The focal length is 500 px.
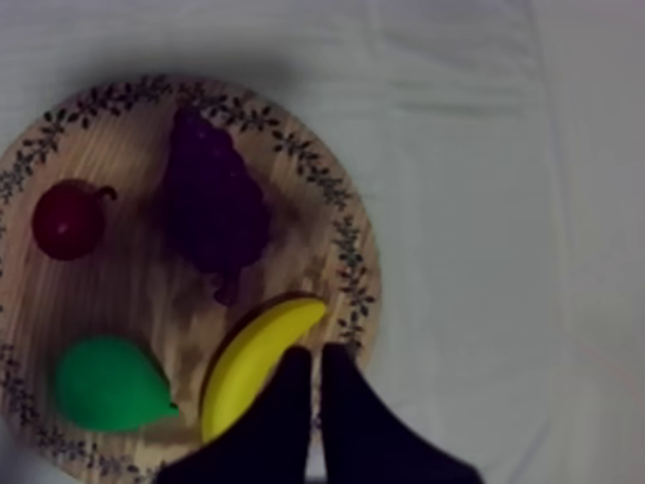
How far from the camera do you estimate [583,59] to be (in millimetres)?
434

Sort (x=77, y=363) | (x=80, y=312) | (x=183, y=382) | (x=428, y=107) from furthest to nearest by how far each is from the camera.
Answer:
(x=428, y=107), (x=183, y=382), (x=80, y=312), (x=77, y=363)

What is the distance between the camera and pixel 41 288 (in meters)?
0.295

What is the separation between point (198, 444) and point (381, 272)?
7.52 inches

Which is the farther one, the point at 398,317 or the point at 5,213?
the point at 398,317

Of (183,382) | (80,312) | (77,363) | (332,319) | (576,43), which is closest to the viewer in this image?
(77,363)

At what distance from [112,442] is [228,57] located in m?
0.288

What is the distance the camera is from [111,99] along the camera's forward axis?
0.309 metres

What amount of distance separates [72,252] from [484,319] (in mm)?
339

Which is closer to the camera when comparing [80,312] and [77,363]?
[77,363]

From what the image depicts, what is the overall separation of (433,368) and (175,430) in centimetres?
21.6

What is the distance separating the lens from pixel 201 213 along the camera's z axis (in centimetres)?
29.9

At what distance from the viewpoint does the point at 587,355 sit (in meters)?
0.465

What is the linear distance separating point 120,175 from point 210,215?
0.077m

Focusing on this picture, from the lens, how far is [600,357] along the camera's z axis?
17.80 inches

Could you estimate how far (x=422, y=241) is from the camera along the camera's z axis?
403 millimetres

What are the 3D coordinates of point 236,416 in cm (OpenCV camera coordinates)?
(-5.8, 11.6, 31.6)

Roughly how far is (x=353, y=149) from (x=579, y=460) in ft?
1.397

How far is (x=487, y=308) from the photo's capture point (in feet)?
1.407

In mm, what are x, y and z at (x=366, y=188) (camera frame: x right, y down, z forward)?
(34, -41, 384)

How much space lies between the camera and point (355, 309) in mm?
374

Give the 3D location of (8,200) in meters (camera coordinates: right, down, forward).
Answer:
(-0.207, -0.028, 0.283)

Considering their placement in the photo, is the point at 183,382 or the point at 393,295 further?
the point at 393,295
